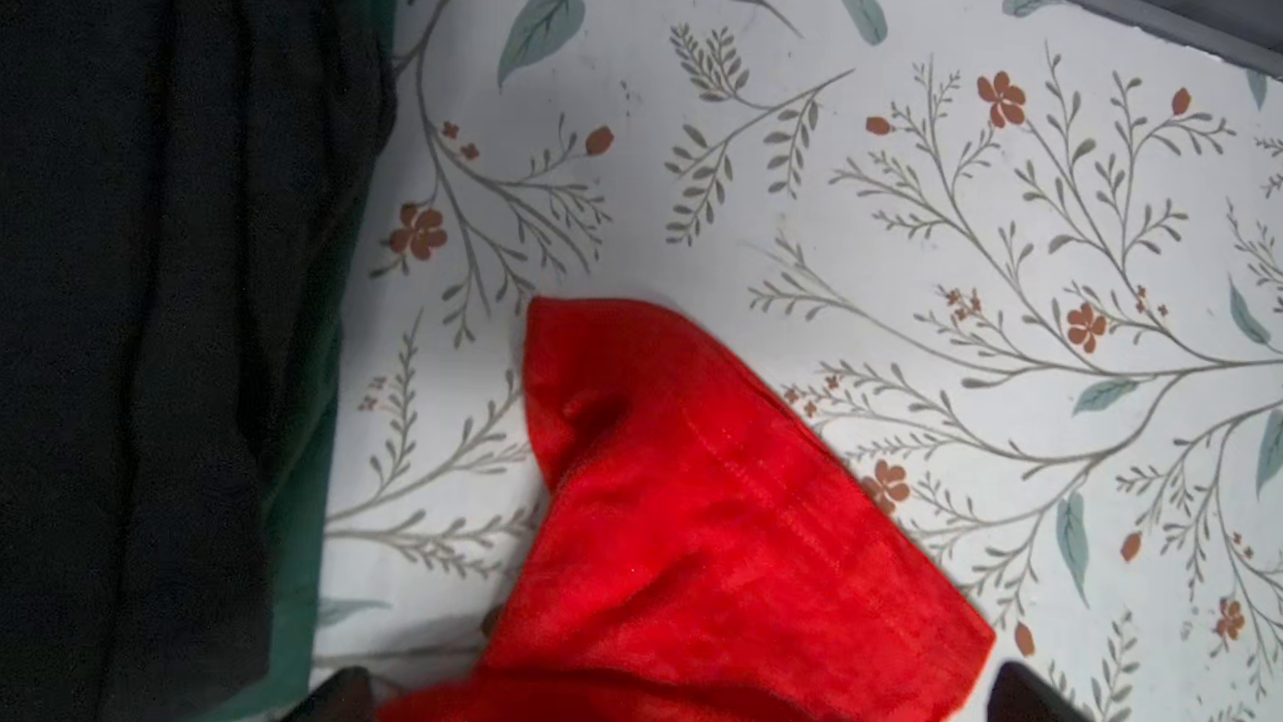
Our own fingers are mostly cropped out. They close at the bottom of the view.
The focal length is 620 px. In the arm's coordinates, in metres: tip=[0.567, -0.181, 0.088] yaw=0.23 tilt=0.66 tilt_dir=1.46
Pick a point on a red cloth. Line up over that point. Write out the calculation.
Red cloth: pixel (735, 652)
Where the gripper would land: (609, 609)
Offset right in the picture ≈ 0.034 m
Offset up in the picture ≈ -0.013 m
Picture right, in the arm's axes = (cos(yaw), sin(yaw)) = (cos(0.23), sin(0.23)) = (0.974, 0.228)
Picture up, in the arm's axes = (-sin(yaw), cos(yaw)) = (-0.228, 0.974)
Move = offset right × picture right + offset up × picture up = 0.034 × (0.974, 0.228) + (-0.013) × (-0.228, 0.974) = (0.036, -0.005) m
Target = tip + move = (0.567, -0.181) + (0.036, -0.005) = (0.603, -0.186) m
Distance to move = √(0.036² + (-0.005)²) = 0.036 m
Lined up to begin with (within 0.02 m)? 0.036 ≥ 0.02, so no
